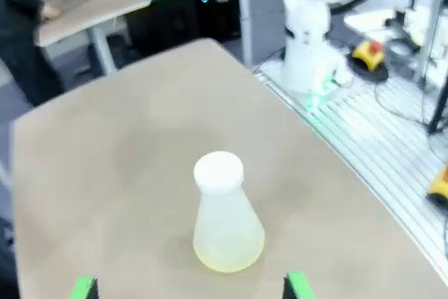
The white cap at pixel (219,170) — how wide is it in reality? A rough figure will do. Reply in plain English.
I'd say 5cm.
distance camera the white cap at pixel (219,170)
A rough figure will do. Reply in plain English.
Roughly 35cm.
